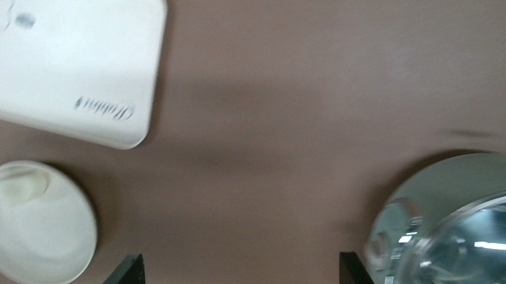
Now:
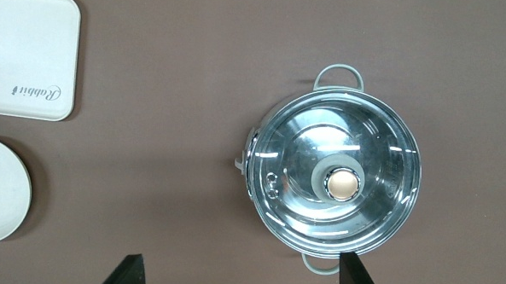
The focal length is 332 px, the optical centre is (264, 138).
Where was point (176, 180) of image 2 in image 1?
[268, 237]
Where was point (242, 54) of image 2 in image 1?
[382, 86]
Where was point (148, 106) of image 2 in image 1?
[244, 141]
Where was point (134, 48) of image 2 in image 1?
[233, 62]
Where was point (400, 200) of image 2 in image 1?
out of view
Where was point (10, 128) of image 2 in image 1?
[70, 148]
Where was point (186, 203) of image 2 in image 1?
[278, 266]
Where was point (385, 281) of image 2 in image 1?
out of view
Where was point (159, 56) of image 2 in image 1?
[265, 77]
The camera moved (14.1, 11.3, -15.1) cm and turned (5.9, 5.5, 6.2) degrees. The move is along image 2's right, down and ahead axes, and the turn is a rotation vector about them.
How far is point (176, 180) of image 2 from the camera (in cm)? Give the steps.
In image 1: (268, 237)
Lens distortion: small
Corrected for the turn = (268, 237) rotated by (-5.9, -5.5, -6.2) degrees = (249, 276)
Shift in y = 276 − 180 = 96 px
Pixels from centre = 276 − 138 = 138 px
Depth = (focal length × move down − pixels from centre × move ahead) ÷ shift = (332 × 11.3 − 138 × (-15.1)) ÷ 96 = (3751.6 − (-2083.8)) ÷ 96 = 5835.4 ÷ 96 = 60.8 cm
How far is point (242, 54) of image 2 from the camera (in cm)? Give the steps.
In image 1: (382, 86)
Lens distortion: small
Corrected for the turn = (382, 86) rotated by (-5.9, -5.5, -6.2) degrees = (342, 111)
Shift in x = 342 − 242 = 100 px
Pixels from centre = 342 − 264 = 78 px
Depth = (focal length × move right − pixels from centre × move ahead) ÷ shift = (332 × 14.1 − 78 × (-15.1)) ÷ 100 = (4681.2 − (-1177.8)) ÷ 100 = 5859 ÷ 100 = 58.6 cm
